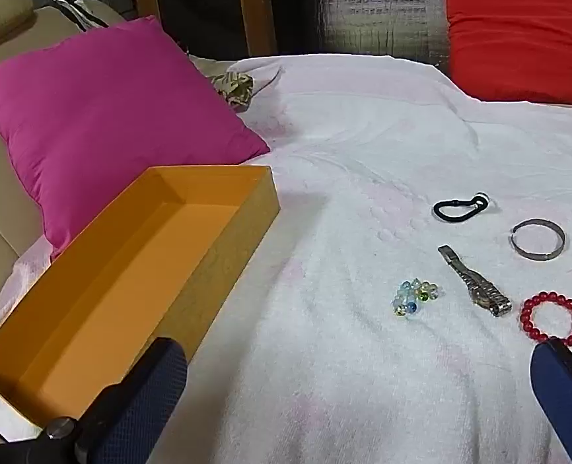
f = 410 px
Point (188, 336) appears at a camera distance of 0.345 meters.
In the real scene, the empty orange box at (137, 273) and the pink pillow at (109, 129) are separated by 0.219 meters, point to point.
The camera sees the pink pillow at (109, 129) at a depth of 0.528 meters.
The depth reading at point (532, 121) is 0.618 meters.
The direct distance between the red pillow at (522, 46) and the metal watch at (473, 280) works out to 0.751 meters.
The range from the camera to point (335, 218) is 0.472 meters.
